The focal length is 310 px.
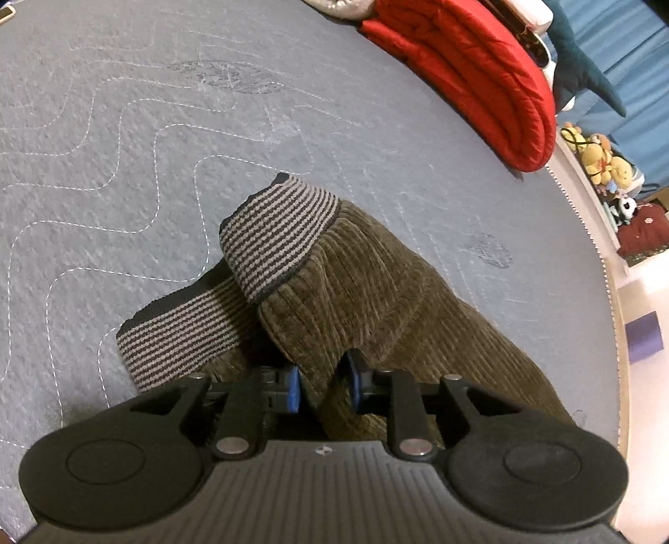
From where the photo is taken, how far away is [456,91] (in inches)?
24.10

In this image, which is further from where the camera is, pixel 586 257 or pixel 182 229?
pixel 586 257

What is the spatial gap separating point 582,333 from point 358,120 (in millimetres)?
728

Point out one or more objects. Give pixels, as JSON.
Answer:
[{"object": "pants", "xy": [368, 293]}, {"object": "cuffs", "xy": [280, 234]}]

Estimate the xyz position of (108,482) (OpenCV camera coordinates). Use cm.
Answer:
(-4.4, 4.0, 4.0)

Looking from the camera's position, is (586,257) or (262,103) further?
(586,257)

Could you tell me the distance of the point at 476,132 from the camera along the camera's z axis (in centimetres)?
66.1

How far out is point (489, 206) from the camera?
51.2 cm

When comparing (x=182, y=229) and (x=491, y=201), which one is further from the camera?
(x=491, y=201)

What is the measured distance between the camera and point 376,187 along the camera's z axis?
35.8 cm

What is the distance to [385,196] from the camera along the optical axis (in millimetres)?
359

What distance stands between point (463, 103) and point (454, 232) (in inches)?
17.95

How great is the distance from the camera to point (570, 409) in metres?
0.442

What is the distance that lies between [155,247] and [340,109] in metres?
0.322

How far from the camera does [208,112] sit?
0.269m

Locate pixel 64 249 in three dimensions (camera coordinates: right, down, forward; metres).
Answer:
(-0.184, -0.022, 0.159)

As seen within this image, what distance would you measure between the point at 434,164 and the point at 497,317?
0.259 m

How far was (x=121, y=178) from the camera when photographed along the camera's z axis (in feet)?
0.653
